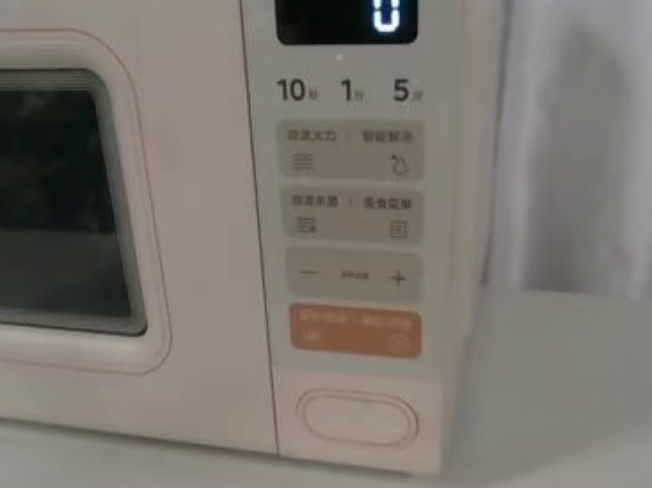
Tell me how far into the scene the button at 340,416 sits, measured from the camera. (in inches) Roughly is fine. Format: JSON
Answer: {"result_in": 13}
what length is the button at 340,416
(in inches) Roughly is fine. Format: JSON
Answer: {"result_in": 2}
